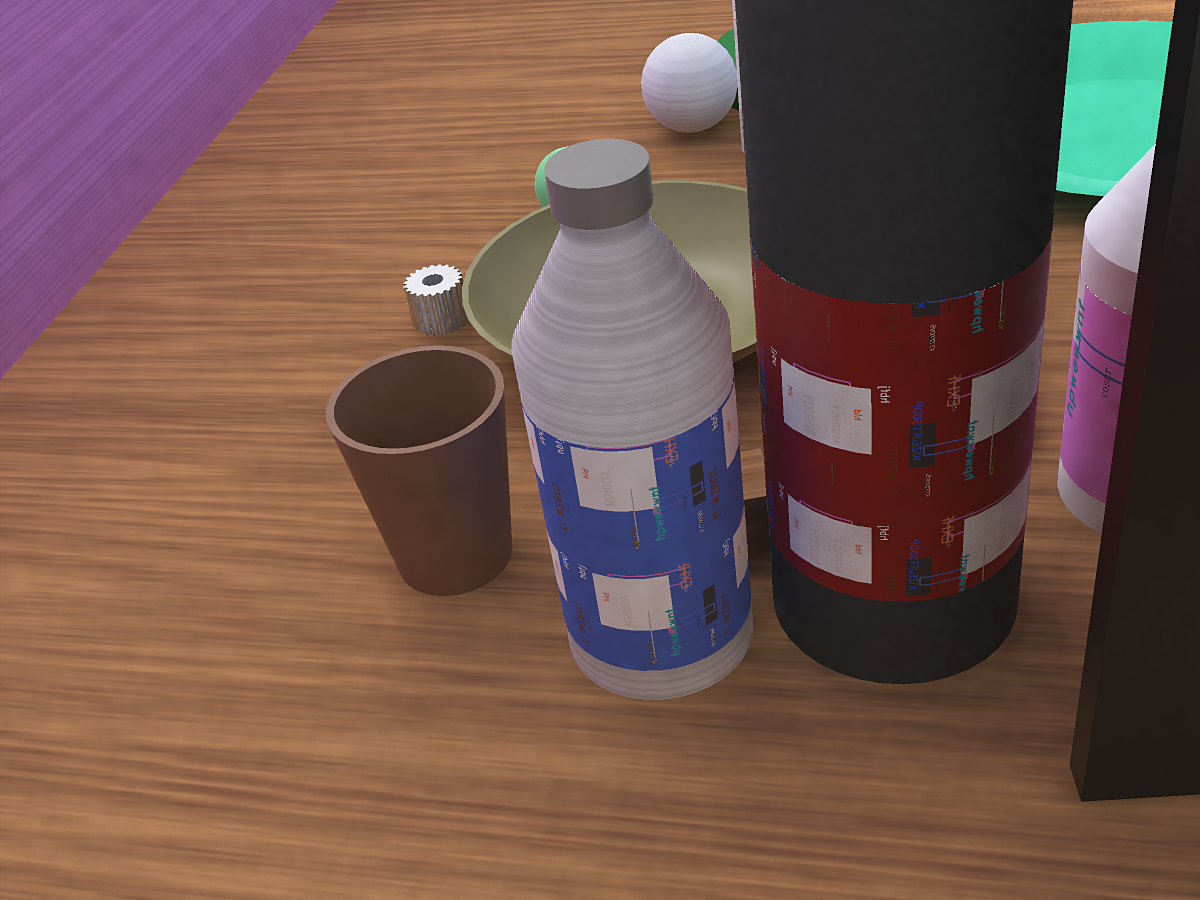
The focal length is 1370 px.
Depth of the bottle at pixel (x=634, y=436) from the viewer? No need to be exact. Write numbers in words. -> Sixteen inches
Which has more distance from the camera: the gear at pixel (x=436, y=299) or the spot at (x=489, y=540)? -> The gear at pixel (x=436, y=299)
Figure out the depth difference between the spot at (x=511, y=391) and the closer cup at pixel (x=436, y=483)
No need to be exact. Write numbers in words. -> Six inches
